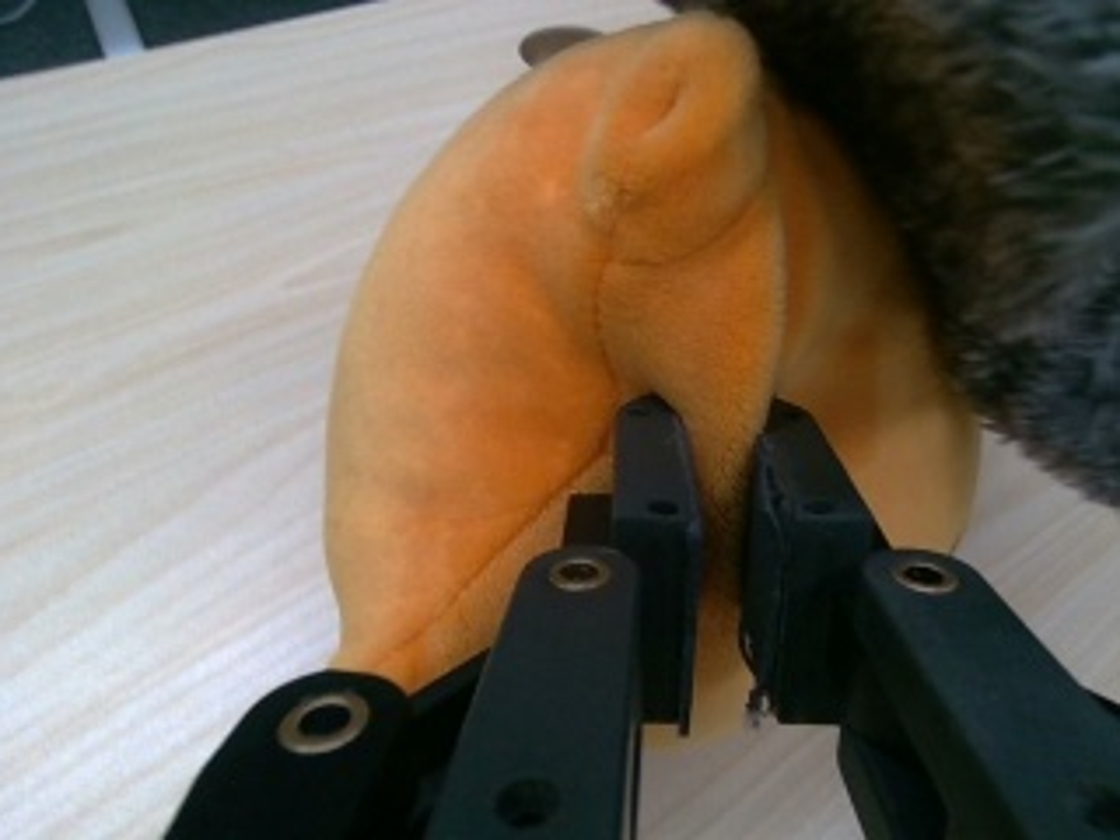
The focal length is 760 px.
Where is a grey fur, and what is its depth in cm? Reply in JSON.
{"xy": [1090, 145], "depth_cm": 9.0}
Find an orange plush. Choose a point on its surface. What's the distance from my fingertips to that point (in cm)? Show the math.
Where the fingertips would meet: at (708, 470), depth ≈ 11.4 cm
Orange plush: at (635, 246), depth ≈ 9.2 cm
Forward = object depth - fingertip depth = 9.2 - 11.4 = -2.2 cm
Right of the fingertips ≈ -1.1 cm
Down from the fingertips ≈ -2.9 cm
Distance = √(forward² + right² + down²) = √((-2.2)² + (-1.1)² + (-2.9)²) = 3.8 cm
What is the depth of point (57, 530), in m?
0.20
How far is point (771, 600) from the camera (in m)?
0.08
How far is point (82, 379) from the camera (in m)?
0.22
